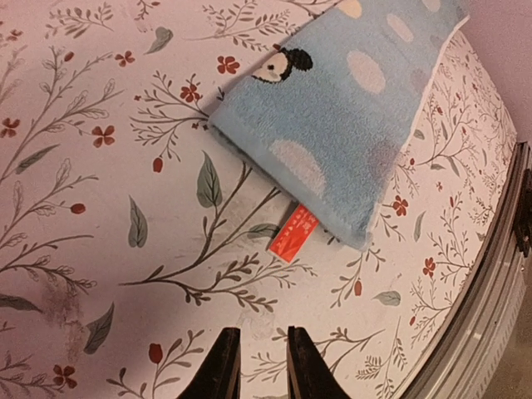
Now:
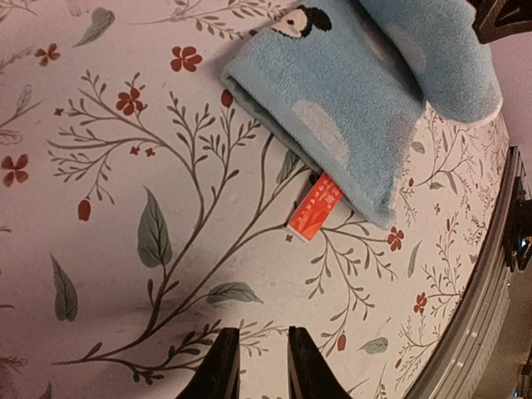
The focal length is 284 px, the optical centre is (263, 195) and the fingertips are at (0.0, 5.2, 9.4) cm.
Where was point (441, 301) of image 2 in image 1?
[450, 269]
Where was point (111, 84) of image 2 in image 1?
[175, 81]
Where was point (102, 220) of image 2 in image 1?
[171, 173]
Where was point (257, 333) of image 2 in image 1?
[286, 268]
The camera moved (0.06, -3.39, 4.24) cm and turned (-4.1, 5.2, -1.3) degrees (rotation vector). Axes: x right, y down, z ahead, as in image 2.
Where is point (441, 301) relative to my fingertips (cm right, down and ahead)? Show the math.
Match in image 1: (450, 269)
Lens distortion: too large to triangulate
Depth by eye ≈ 20.2 cm
Right of the camera ≈ 15.6 cm
Down from the camera ≈ 9.2 cm
Offset = (right, down, depth) − fingertips = (15.6, 9.2, 20.2) − (0.0, 5.2, 9.4) = (15.6, 4.0, 10.8) cm
Between the fingers? no
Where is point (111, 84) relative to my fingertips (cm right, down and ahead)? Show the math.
Match in image 1: (175, 81)
Lens distortion: too large to triangulate
Depth by eye ≈ 10.7 cm
Right of the camera ≈ -6.7 cm
Down from the camera ≈ -4.9 cm
Offset = (right, down, depth) − fingertips = (-6.7, -4.9, 10.7) − (0.0, 5.2, 9.4) = (-6.7, -10.1, 1.3) cm
Between the fingers? no
